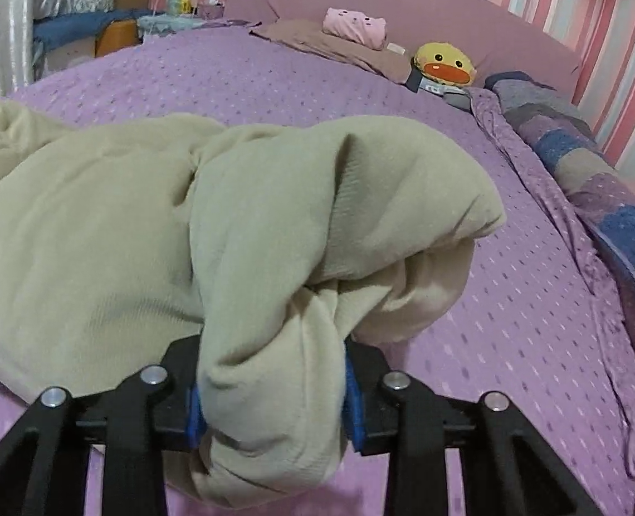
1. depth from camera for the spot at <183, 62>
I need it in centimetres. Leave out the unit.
80.3
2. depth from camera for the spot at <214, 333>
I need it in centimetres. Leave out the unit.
8.1
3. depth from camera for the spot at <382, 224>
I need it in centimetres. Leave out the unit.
9.5
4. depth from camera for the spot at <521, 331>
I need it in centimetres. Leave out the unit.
43.1
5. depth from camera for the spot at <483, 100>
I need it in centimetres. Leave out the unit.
122.9
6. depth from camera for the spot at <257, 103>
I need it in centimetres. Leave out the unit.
70.0
